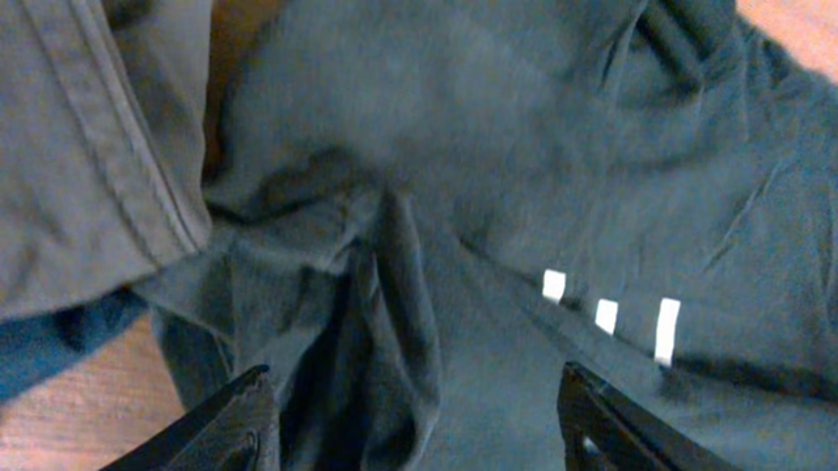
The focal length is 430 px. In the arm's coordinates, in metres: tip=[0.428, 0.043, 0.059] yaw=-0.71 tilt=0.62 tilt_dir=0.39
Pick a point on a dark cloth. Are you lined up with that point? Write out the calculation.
Dark cloth: pixel (47, 340)
Spot straight below the gripper: (372, 350)
Offset right in the picture: about -0.085 m
Offset up in the picture: about 0.007 m
Picture right, in the arm's axes = (cos(yaw), sin(yaw)) = (cos(-0.71), sin(-0.71)) = (0.758, -0.652)
Picture up, in the arm's axes = (-sin(yaw), cos(yaw)) = (0.652, 0.758)
Move = offset right * picture right + offset up * picture up = -0.085 * (0.758, -0.652) + 0.007 * (0.652, 0.758) = (-0.060, 0.061) m
Goal = tip + move = (0.428, 0.043) + (-0.060, 0.061) = (0.368, 0.104) m
Distance to move = sqrt((-0.060)^2 + 0.061^2) = 0.086 m
Lined up (within 0.02 m)? 0.086 >= 0.02, so no
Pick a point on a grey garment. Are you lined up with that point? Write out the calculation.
Grey garment: pixel (102, 209)
Spot straight below the gripper: (372, 350)
Offset right in the picture: about -0.065 m
Offset up in the picture: about 0.037 m
Picture right, in the arm's axes = (cos(yaw), sin(yaw)) = (cos(-0.71), sin(-0.71)) = (0.758, -0.652)
Picture up, in the arm's axes = (-sin(yaw), cos(yaw)) = (0.652, 0.758)
Move = offset right * picture right + offset up * picture up = -0.065 * (0.758, -0.652) + 0.037 * (0.652, 0.758) = (-0.025, 0.070) m
Goal = tip + move = (0.428, 0.043) + (-0.025, 0.070) = (0.403, 0.113) m
Distance to move = sqrt((-0.025)^2 + 0.070^2) = 0.074 m
Lined up (within 0.02 m)? 0.074 >= 0.02, so no
